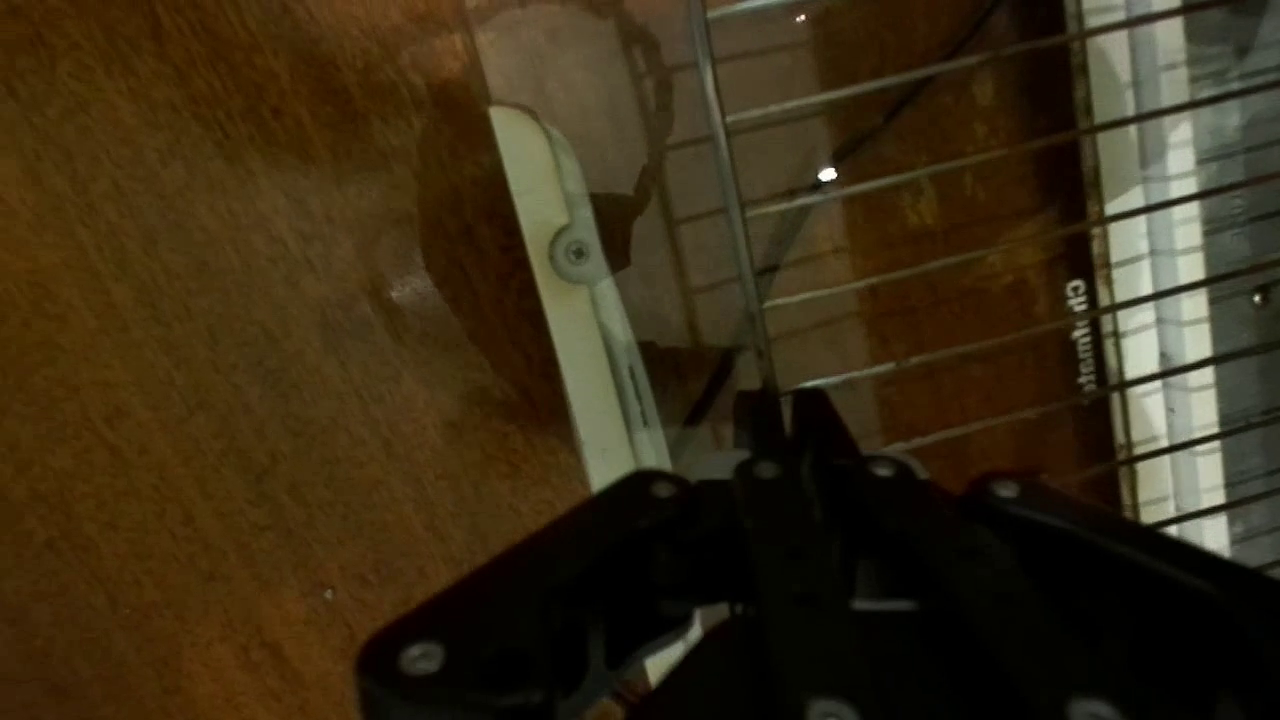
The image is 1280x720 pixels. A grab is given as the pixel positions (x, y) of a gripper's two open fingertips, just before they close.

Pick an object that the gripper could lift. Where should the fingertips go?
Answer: [[500, 303], [644, 266]]

